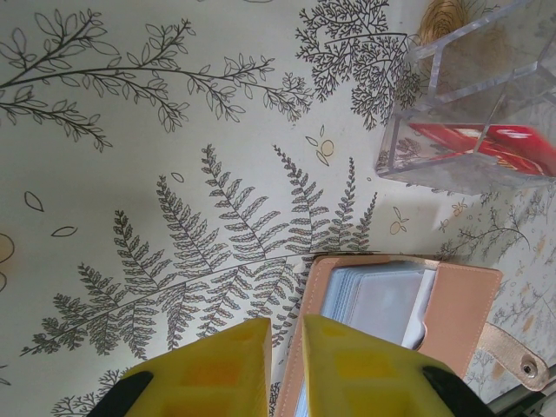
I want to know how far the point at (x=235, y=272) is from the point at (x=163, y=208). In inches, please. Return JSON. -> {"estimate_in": 1.7}
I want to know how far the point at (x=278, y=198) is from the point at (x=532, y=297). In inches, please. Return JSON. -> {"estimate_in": 14.4}
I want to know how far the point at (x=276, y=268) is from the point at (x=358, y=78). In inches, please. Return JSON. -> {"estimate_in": 3.7}
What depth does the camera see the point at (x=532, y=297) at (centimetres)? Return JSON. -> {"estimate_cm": 36.5}
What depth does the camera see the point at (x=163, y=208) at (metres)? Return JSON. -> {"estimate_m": 0.120}
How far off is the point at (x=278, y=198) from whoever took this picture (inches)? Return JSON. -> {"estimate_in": 5.7}
